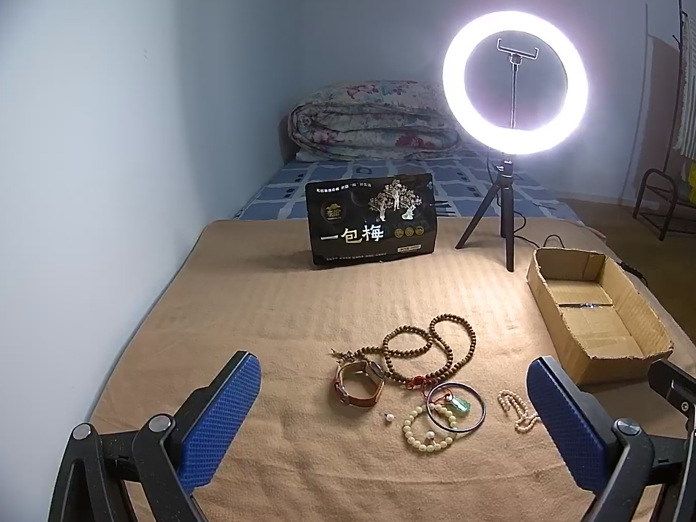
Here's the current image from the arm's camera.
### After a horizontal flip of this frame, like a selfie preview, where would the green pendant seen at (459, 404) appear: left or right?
Left

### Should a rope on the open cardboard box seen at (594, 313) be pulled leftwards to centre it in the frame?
Yes

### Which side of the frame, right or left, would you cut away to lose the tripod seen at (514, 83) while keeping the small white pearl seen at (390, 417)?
Right

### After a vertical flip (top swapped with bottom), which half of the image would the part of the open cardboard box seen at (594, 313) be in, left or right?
Right

